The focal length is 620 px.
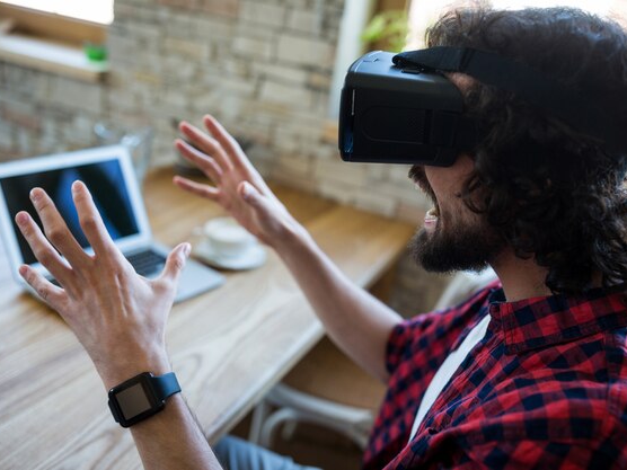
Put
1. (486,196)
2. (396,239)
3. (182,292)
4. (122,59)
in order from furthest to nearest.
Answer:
(122,59) > (396,239) > (182,292) > (486,196)

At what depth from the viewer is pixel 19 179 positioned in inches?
49.3

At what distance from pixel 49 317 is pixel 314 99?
1.16 metres

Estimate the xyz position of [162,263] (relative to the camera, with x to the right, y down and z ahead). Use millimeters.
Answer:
(-344, 64, 1427)

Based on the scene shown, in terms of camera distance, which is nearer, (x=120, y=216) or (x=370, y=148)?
(x=370, y=148)

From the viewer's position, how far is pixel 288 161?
2151mm

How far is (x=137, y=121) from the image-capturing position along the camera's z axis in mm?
2443

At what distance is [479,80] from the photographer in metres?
0.82

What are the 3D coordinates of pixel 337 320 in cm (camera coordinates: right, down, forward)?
(5, 17, 125)

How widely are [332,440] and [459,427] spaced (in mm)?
1498

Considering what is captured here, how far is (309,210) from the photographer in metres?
2.00

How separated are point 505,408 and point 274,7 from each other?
1624mm

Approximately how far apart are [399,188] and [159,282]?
1.24 m

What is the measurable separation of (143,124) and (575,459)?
210 centimetres

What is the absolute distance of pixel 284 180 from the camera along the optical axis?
7.13ft

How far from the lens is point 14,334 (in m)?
1.14

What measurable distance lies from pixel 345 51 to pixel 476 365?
140 centimetres

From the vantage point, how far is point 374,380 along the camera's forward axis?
5.37 ft

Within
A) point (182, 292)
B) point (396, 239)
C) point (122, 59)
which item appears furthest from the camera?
point (122, 59)

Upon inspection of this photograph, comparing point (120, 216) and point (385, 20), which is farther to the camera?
point (385, 20)

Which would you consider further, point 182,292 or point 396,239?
point 396,239

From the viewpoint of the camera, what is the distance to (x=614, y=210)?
84 cm

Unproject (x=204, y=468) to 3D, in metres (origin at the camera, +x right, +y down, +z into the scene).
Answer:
(-0.14, 0.30, 0.81)
